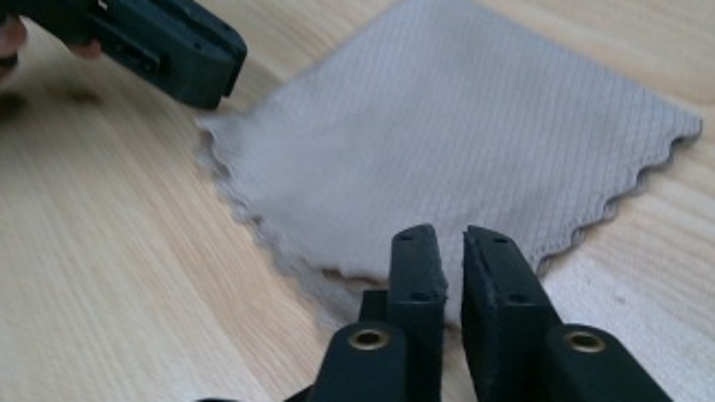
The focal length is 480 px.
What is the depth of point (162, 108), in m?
0.206
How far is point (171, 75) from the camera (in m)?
0.162
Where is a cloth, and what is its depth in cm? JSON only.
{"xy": [453, 125], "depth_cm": 17.0}
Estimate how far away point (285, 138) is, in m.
0.181
